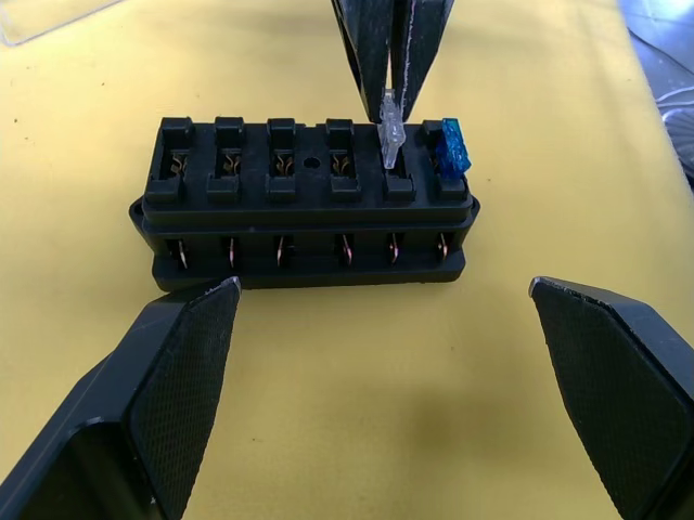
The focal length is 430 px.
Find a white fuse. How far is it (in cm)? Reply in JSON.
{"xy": [390, 135], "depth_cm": 11.5}
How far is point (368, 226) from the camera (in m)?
0.121
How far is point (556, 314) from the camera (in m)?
0.091
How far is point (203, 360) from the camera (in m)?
0.078
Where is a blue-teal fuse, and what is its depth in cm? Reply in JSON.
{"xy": [453, 148], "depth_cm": 12.0}
